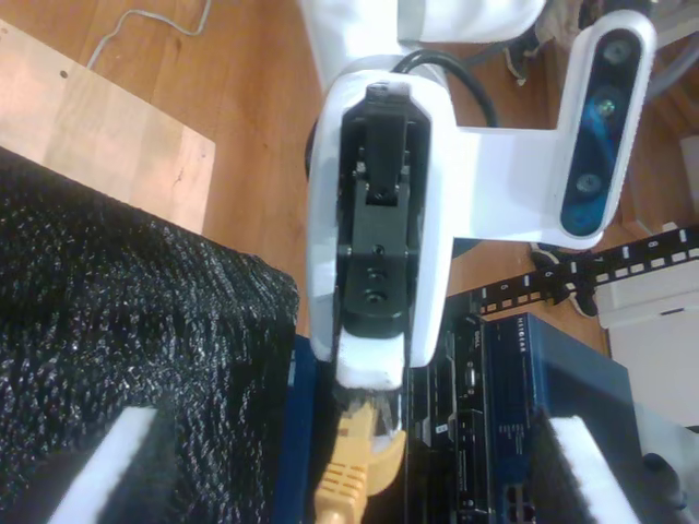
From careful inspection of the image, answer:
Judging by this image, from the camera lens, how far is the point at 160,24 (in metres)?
1.895

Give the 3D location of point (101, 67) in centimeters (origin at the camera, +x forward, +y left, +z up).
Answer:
(170.7, 65.3, 49.0)

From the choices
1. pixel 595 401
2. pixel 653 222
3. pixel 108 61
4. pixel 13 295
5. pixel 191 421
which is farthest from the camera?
pixel 653 222

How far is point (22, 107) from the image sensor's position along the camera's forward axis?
63.3 centimetres

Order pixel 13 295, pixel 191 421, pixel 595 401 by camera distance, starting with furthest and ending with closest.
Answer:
pixel 595 401 → pixel 191 421 → pixel 13 295

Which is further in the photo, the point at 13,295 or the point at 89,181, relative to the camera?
the point at 89,181

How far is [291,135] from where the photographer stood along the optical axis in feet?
7.153

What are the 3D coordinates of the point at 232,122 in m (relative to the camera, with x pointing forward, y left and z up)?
(1.998, 0.376, 0.410)

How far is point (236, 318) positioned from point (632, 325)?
270.1cm

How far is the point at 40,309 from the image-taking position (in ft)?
1.609

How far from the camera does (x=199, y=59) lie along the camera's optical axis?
77.68 inches

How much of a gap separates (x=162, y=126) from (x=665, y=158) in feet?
11.988

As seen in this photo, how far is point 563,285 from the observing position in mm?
588

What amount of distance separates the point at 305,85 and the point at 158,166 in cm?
167.2

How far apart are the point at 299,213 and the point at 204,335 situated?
5.058ft

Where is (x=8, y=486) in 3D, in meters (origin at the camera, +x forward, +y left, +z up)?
(0.449, 0.235, -0.153)

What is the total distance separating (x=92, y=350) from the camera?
0.512 m

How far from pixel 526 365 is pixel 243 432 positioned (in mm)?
259

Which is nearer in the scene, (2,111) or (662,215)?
(2,111)

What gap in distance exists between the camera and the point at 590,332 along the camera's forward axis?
3.076m

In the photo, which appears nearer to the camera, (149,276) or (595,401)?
(149,276)

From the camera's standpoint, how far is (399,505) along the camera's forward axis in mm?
620

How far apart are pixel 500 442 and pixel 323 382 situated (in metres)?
0.260
